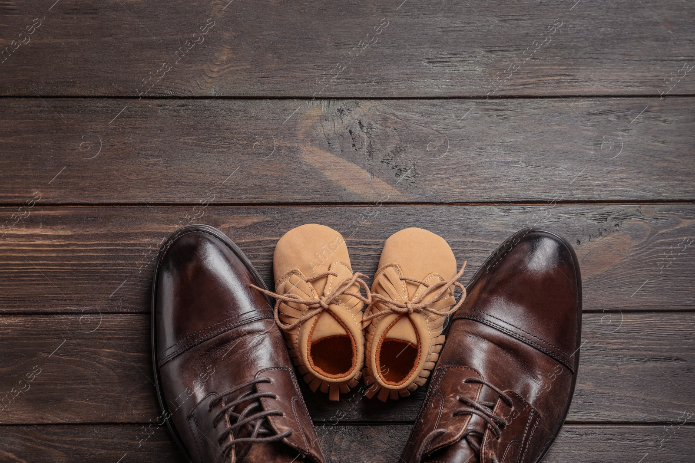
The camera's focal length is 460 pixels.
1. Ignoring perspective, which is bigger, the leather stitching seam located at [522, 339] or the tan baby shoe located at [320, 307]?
The tan baby shoe
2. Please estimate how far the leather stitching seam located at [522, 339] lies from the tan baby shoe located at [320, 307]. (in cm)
14.1 cm
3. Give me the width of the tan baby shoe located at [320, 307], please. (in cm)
6.4 cm
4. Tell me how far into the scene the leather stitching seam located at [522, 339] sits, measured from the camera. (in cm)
31.5 cm
